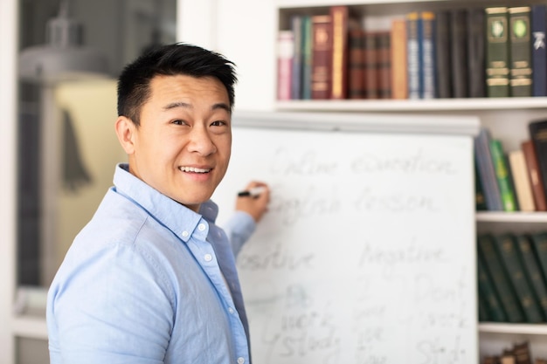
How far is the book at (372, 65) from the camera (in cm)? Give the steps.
Opposite edges: (370, 32), (371, 98)
Physical span ~ 24.8 cm
Apparent span = sqrt((371 - 370)**2 + (98 - 32)**2) = 66 px
Focal length ~ 600 px
Depth = focal length * physical span / apparent span = 600 * 24.8 / 66 = 225.5 cm
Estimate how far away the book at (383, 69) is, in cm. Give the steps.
Opposite edges: (383, 31), (384, 98)
Physical span ~ 24.8 cm
Apparent span = sqrt((384 - 383)**2 + (98 - 31)**2) = 67 px
Depth = focal length * physical span / apparent span = 600 * 24.8 / 67 = 222.1 cm
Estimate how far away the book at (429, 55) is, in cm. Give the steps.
Opposite edges: (428, 11), (429, 98)
Physical span ~ 31.3 cm
Apparent span = sqrt((429 - 428)**2 + (98 - 11)**2) = 87 px
Depth = focal length * physical span / apparent span = 600 * 31.3 / 87 = 215.9 cm
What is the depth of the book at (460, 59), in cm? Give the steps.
Opposite edges: (457, 10), (460, 97)
Physical span ~ 31.3 cm
Apparent span = sqrt((460 - 457)**2 + (97 - 10)**2) = 87 px
Depth = focal length * physical span / apparent span = 600 * 31.3 / 87 = 215.9 cm
